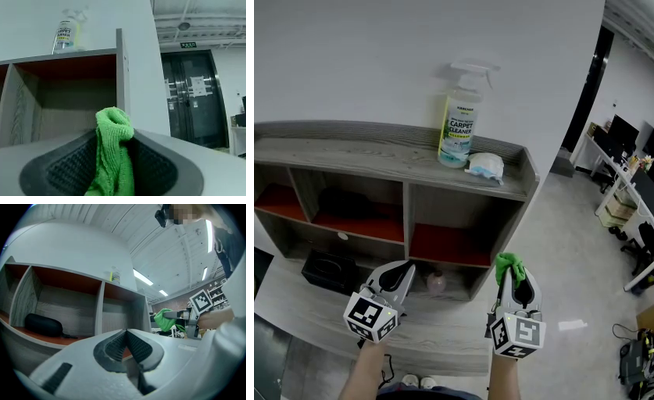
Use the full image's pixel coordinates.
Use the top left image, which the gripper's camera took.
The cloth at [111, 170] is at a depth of 9.9 cm.
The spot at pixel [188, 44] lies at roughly 259.9 cm from the camera.
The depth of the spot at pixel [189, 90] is 281.4 cm.
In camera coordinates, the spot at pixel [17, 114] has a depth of 27.1 cm.
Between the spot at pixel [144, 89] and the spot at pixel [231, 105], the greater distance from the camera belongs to the spot at pixel [231, 105].
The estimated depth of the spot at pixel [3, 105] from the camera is 22.7 cm.
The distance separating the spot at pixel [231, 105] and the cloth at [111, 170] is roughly 351.3 cm.
